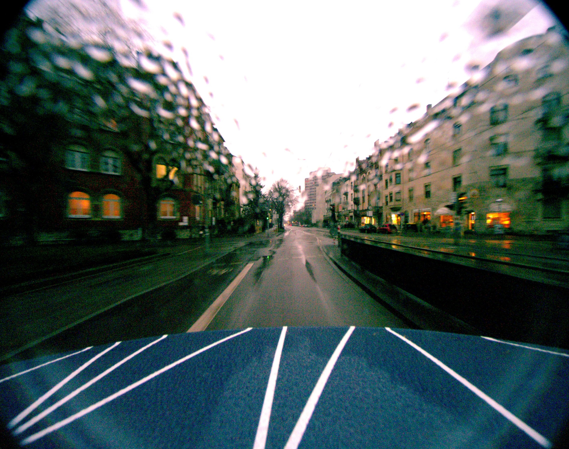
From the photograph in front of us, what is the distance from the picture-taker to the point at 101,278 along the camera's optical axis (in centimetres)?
621

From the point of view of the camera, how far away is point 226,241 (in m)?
19.5

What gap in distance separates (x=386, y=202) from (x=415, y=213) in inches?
372

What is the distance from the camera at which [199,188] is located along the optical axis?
24016mm

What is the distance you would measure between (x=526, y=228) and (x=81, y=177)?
139 feet

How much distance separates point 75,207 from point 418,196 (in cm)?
4221

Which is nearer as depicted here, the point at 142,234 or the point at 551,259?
the point at 551,259

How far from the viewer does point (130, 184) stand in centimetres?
1883

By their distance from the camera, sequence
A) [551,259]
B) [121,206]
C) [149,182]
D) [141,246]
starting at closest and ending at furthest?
1. [551,259]
2. [141,246]
3. [149,182]
4. [121,206]

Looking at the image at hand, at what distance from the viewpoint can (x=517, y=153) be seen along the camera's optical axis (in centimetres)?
2079

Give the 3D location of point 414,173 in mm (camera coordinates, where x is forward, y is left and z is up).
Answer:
(33059, -21323, 8881)

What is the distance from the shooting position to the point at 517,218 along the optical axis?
68.4 feet

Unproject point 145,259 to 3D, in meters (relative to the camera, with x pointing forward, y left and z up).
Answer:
(8.78, 6.16, -1.46)

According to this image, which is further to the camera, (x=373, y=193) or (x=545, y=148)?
(x=373, y=193)

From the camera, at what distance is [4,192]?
13.9 meters

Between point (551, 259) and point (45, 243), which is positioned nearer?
point (551, 259)

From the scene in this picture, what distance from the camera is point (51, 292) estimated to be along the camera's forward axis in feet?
16.1

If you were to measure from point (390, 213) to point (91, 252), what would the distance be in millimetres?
43020

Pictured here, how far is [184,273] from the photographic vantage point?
24.4 feet

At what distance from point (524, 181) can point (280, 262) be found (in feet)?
92.2

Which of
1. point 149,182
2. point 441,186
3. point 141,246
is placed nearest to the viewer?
point 141,246

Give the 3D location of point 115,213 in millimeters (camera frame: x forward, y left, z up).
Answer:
(18429, 15688, 1220)

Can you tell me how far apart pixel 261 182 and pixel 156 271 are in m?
34.2
